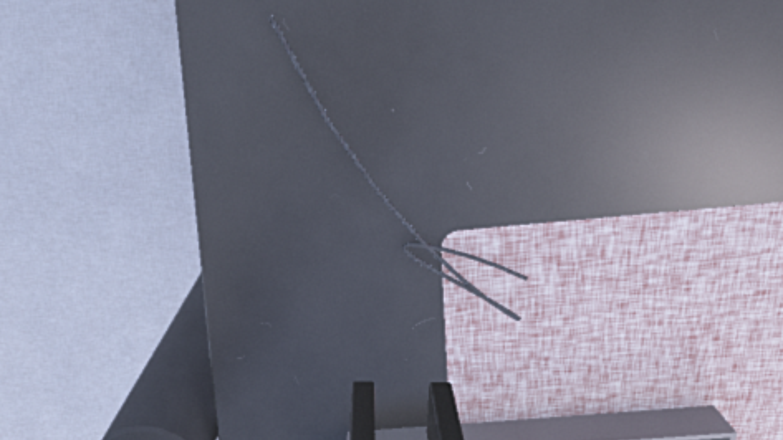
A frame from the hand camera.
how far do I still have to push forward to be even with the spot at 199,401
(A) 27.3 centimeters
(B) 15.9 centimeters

(A)

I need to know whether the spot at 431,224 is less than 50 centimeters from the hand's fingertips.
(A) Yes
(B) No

(A)

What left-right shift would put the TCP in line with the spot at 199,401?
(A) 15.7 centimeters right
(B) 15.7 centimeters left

(B)

